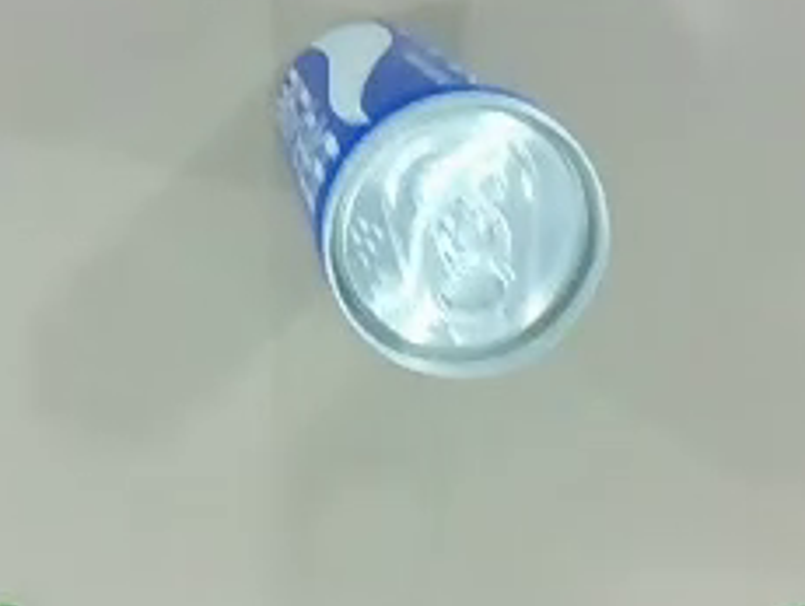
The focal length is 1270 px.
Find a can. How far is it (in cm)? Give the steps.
Position in the image: (460, 222)
Edge pixels: (311, 234), (578, 147)
Size in pixels = sqrt((578 - 311)**2 + (234 - 147)**2) = 281 px
Actual size ~ 4.9 cm
Distance from the camera = focal length * actual size / size in pixels = 1270 * 4.9 / 281 = 22.1 cm
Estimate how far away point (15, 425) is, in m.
0.35
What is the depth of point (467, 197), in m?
0.22
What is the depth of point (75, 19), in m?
0.32
